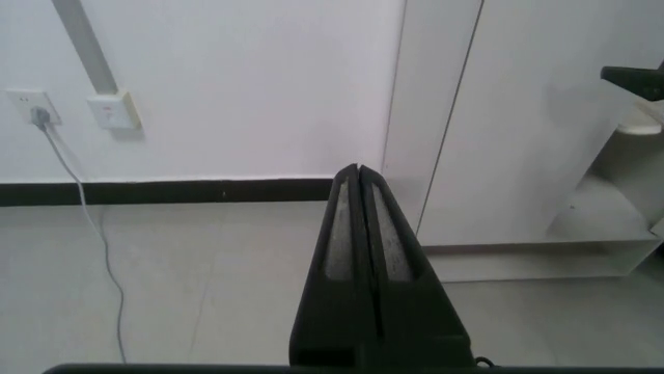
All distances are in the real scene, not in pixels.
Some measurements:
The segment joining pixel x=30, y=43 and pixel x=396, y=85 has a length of 58.3 centimeters.
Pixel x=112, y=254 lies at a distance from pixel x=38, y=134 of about 25.4 centimeters.
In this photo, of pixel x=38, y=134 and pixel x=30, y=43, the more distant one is pixel x=38, y=134.
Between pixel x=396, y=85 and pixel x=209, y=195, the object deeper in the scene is pixel x=209, y=195.
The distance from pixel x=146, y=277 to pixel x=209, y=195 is 19.7 centimeters.
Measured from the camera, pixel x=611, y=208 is 62.0 centimeters away.
